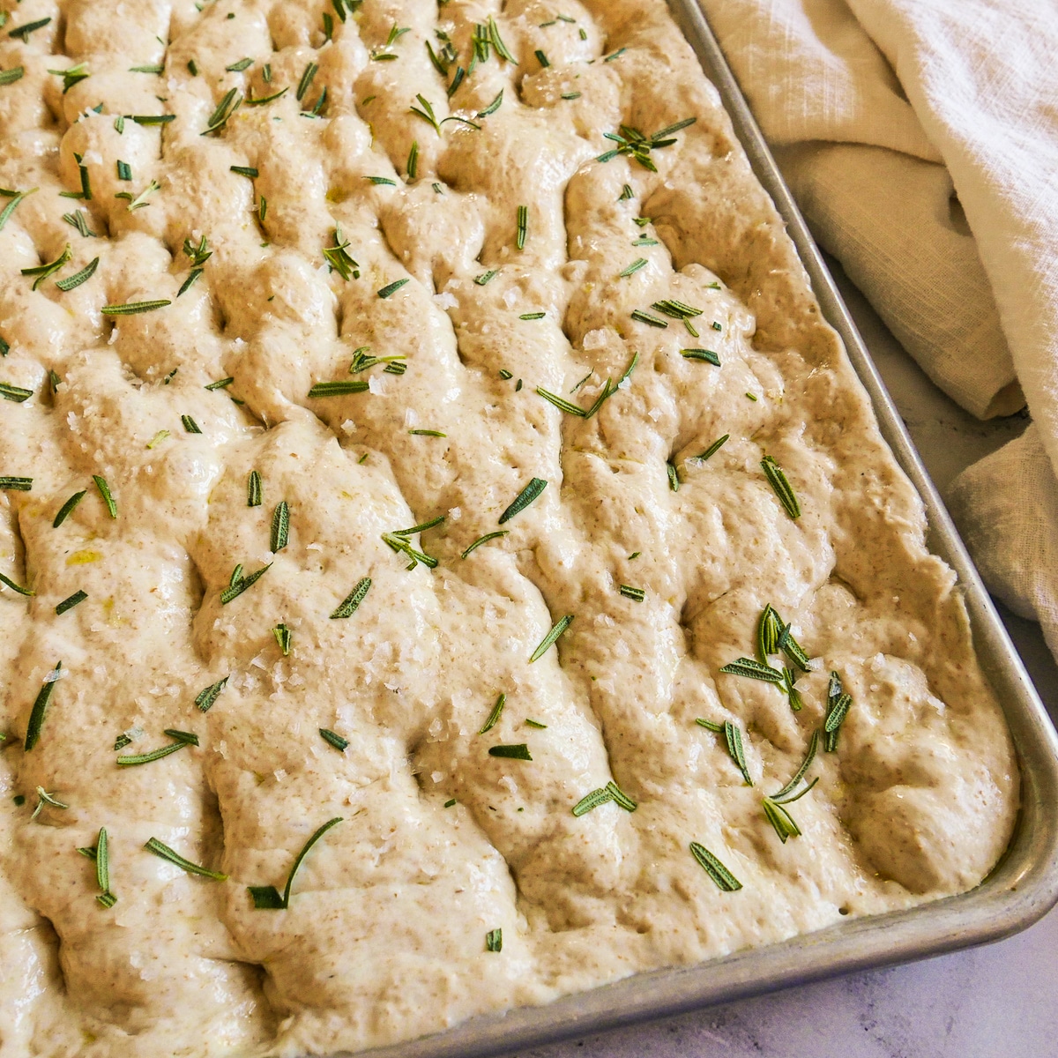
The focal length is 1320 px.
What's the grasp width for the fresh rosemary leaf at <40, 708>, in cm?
roughly 0.3 cm
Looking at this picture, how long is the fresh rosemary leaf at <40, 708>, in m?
roughly 0.021 m
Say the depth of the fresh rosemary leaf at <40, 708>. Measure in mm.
roughly 291 mm
